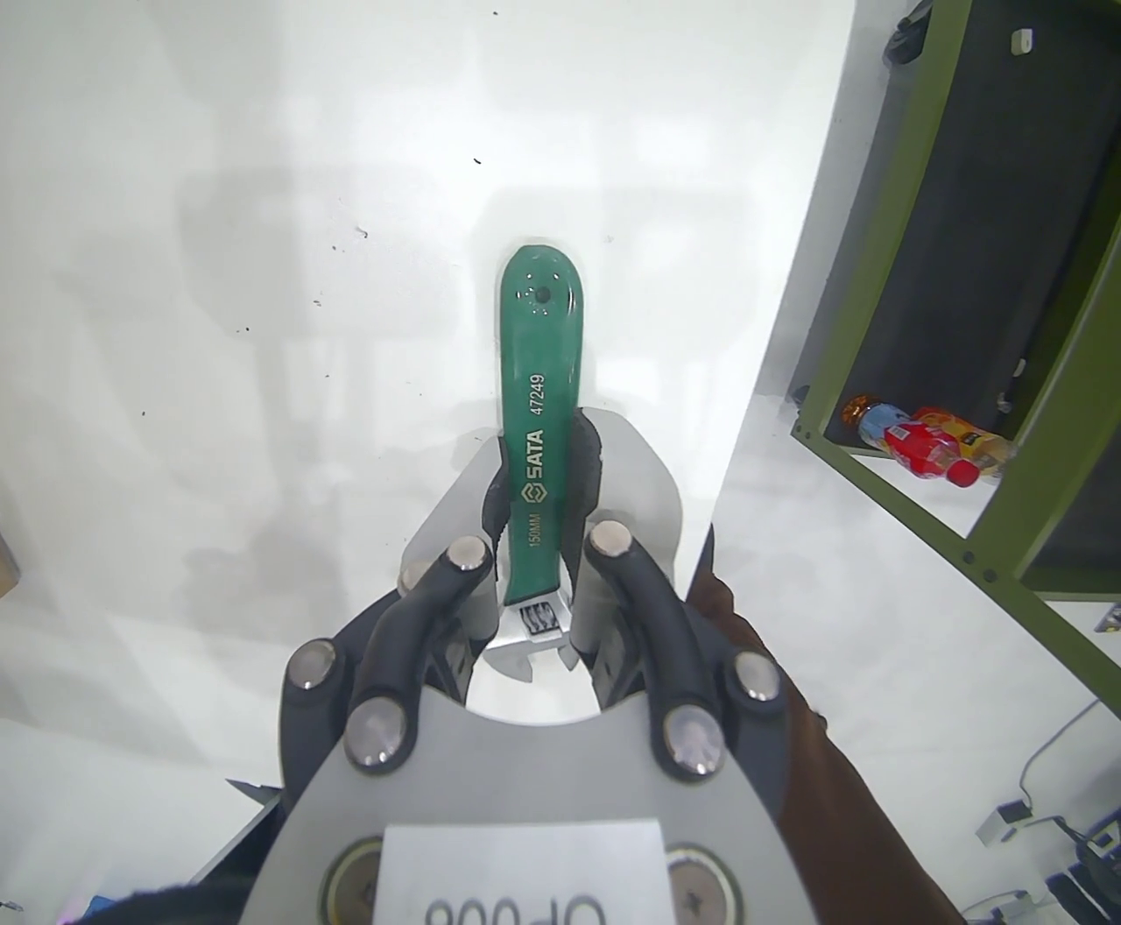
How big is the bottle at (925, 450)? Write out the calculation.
True size: about 19.8 cm
Endpoints: (848, 404), (975, 480)
Apparent size = sqrt((975 - 848)^2 + (480 - 404)^2) = 148 px
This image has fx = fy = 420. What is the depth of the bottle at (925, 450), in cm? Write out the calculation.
Depth = focal length * true size / apparent size = 420 * 19.8 / 148 = 56.2 cm
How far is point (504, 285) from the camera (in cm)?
10.3
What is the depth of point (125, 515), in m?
0.143
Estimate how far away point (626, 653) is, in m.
0.075
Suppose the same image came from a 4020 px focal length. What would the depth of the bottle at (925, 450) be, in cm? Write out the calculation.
Depth = focal length * true size / apparent size = 4020 * 19.8 / 148 = 537.8 cm
